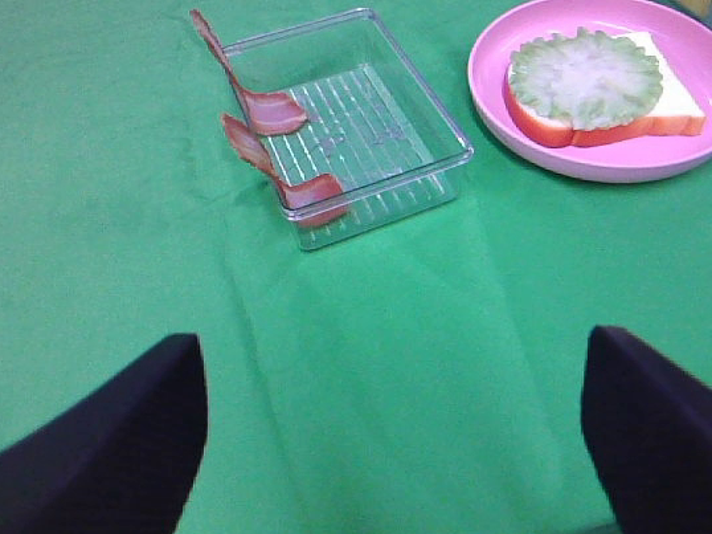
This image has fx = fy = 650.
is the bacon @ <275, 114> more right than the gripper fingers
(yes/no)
No.
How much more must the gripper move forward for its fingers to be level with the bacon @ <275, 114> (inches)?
16.5 inches.
